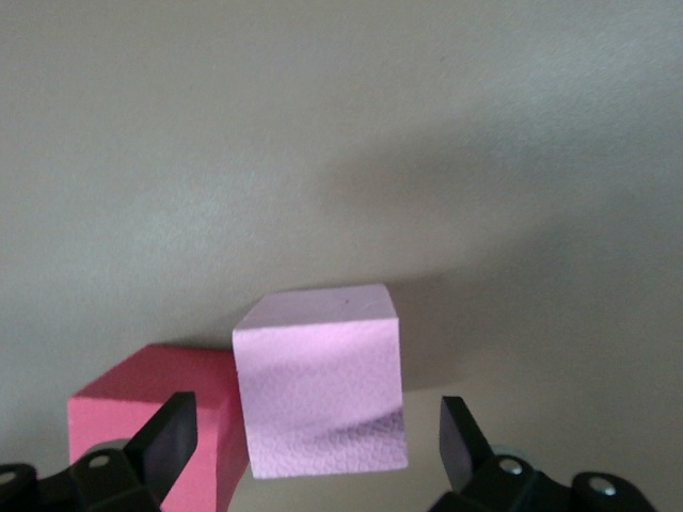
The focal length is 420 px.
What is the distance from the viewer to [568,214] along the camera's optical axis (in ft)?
0.658

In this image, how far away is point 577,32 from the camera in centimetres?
18.8

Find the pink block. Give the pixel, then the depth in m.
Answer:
[319,378], 0.151 m

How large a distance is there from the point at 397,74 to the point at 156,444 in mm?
178

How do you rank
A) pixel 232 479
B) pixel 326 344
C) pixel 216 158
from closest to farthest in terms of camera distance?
pixel 326 344 < pixel 232 479 < pixel 216 158

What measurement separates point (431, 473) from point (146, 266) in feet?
0.615

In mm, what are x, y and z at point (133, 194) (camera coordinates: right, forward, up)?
(-105, 206, 33)

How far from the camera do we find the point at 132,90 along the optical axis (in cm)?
19.8

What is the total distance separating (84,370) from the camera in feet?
0.725

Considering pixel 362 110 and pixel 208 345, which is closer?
pixel 362 110

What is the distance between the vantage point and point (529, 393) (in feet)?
0.706

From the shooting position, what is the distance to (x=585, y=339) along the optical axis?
210 mm

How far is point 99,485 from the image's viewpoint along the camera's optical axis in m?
0.094

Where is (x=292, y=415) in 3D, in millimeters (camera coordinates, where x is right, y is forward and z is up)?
(-19, 153, -58)

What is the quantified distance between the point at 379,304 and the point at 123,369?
0.121 m

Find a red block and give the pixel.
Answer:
(151,411)

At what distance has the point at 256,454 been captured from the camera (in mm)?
157

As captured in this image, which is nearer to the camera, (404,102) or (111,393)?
(111,393)

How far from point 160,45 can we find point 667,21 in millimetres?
233
